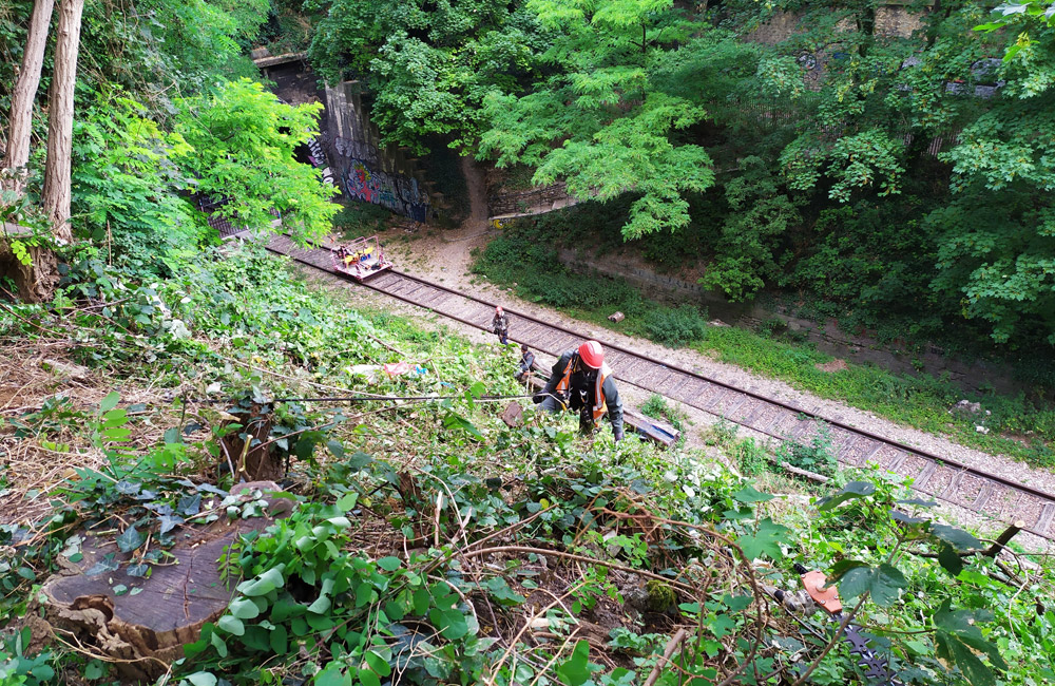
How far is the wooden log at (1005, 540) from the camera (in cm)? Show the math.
Opposite edges: (1022, 521), (987, 556)
Actual size ≈ 26.1 cm
Apparent size = √((1022 − 987)² + (556 − 521)²) = 49 px
Focal length ≈ 620 px
Depth = focal length × actual size ÷ apparent size = 620 × 26.1 ÷ 49 = 330.2 cm
